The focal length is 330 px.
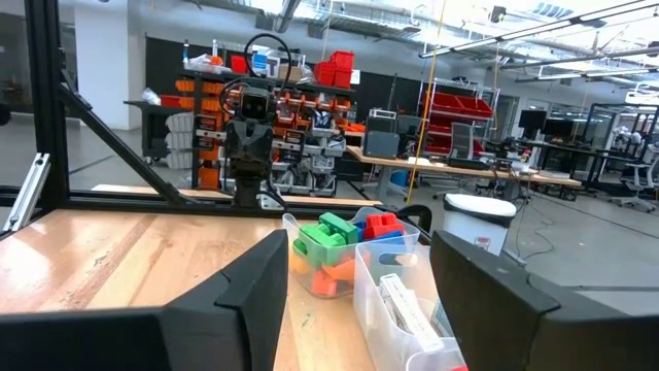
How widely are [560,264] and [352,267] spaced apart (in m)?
3.165

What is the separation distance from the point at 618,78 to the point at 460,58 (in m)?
2.430

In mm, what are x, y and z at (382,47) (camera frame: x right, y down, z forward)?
(786, -2159, 5159)

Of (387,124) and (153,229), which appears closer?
(153,229)

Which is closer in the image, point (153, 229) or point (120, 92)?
point (153, 229)

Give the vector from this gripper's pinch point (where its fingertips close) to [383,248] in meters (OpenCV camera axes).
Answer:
(0.061, 0.066, 0.352)

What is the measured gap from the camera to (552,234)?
3.691m

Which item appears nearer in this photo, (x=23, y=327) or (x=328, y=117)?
(x=23, y=327)

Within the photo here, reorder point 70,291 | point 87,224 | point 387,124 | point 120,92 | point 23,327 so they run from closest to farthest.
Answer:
point 23,327
point 70,291
point 87,224
point 387,124
point 120,92

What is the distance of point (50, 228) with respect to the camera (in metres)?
0.554

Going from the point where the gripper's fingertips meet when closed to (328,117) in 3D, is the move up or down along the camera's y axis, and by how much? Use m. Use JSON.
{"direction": "up", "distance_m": 0.485}

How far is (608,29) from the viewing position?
473.8 centimetres

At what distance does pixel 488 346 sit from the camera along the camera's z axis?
75 mm

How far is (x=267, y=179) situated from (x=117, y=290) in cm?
37.6

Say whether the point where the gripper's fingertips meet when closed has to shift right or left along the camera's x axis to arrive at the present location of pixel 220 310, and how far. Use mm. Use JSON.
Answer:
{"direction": "left", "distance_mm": 30}

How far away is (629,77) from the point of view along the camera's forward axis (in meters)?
5.101

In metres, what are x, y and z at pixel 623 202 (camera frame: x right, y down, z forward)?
(4.543, 0.236, 5.143)

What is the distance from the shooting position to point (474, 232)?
206.2 centimetres

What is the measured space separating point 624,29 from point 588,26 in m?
0.410

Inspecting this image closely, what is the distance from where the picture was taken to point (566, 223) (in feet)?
13.704

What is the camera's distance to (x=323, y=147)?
226.8 centimetres

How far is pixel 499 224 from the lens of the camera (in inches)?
81.18

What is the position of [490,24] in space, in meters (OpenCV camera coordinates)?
(2.335, -2.397, 4.865)

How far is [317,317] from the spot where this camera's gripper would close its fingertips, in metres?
0.340

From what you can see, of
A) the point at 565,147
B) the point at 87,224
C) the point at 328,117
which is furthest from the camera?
the point at 565,147

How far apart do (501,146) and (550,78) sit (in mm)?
3022

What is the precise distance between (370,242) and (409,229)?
0.425 feet
